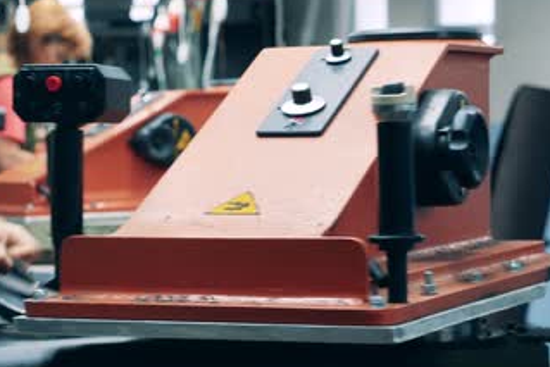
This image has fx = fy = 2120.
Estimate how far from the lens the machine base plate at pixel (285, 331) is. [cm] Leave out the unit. 234.0
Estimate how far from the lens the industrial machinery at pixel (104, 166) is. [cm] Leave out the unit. 432.6
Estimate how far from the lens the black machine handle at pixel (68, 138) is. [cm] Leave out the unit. 259.5
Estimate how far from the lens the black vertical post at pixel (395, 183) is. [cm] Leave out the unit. 234.7
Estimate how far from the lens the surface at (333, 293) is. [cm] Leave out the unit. 237.2
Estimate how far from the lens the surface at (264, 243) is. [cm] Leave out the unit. 242.2
